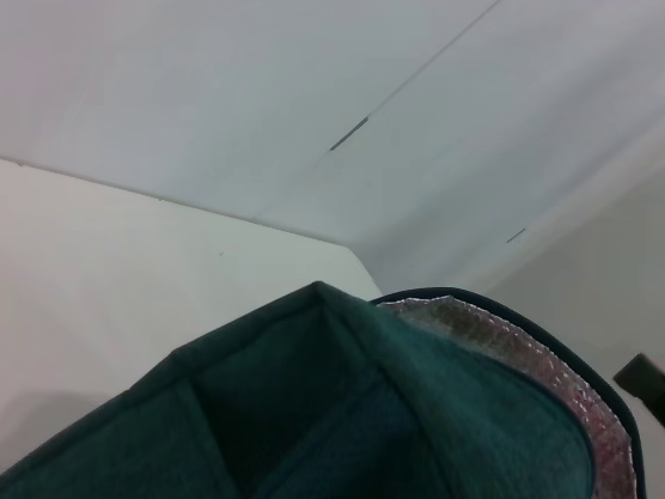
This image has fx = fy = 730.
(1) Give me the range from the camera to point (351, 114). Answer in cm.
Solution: Roughly 61.5 cm.
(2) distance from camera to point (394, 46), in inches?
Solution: Roughly 22.1 in.
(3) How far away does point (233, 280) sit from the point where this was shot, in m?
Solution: Roughly 0.588 m.
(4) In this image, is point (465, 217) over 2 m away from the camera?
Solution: No.
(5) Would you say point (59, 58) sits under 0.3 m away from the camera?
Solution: No.
